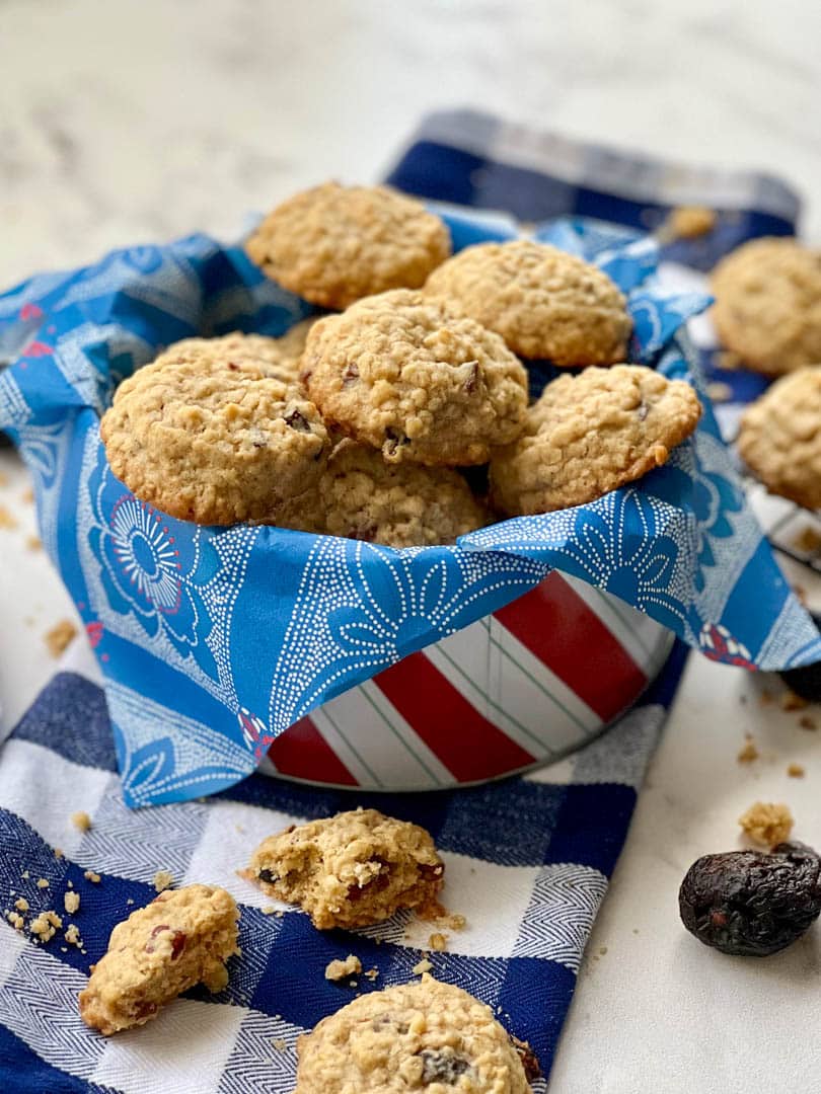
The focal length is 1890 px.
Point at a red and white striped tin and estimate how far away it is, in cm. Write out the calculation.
Pixel: (482, 696)
Edges: (263, 771), (667, 630)
Apparent size = √((667 − 263)² + (771 − 630)²) = 428 px
Actual size ≈ 12.4 cm
Distance = focal length × actual size / apparent size = 1890 × 12.4 / 428 = 54.8 cm
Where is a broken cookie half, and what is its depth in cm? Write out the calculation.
Pixel: (351, 867)
Edges: (245, 872), (442, 867)
Apparent size = √((442 − 245)² + (872 − 867)²) = 197 px
Actual size ≈ 5.5 cm
Distance = focal length × actual size / apparent size = 1890 × 5.5 / 197 = 52.8 cm
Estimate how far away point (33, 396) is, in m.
0.564
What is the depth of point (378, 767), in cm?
55.2
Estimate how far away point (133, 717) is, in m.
0.570
